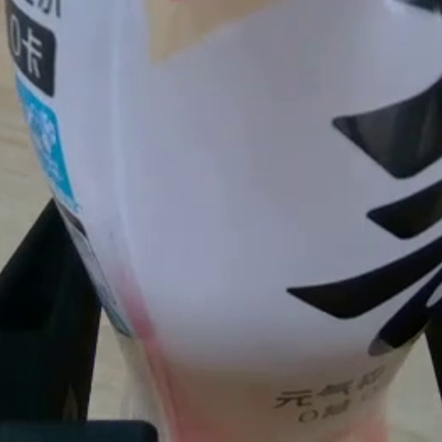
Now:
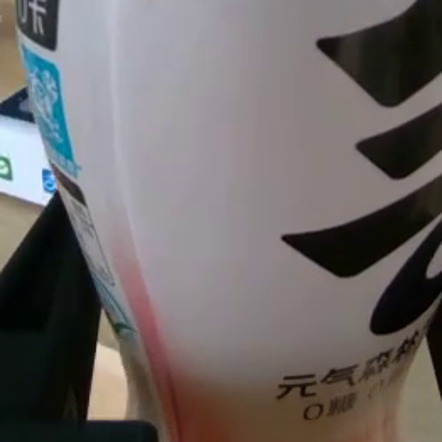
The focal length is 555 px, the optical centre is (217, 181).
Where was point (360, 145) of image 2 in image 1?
moved
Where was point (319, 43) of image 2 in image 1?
moved
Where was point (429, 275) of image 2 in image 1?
on the gripper
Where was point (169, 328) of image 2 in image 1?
moved
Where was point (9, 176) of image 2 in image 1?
out of view
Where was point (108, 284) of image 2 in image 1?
on the gripper
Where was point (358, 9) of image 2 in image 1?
moved
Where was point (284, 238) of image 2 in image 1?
moved
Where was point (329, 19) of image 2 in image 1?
moved
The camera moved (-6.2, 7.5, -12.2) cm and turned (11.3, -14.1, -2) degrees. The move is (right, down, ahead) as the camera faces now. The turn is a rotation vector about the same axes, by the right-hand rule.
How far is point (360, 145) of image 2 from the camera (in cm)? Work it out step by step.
In image 1: it moved, so can't triangulate
Estimated depth: about 6.3 cm
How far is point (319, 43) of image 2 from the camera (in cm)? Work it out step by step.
In image 1: it moved, so can't triangulate
Estimated depth: about 5.7 cm
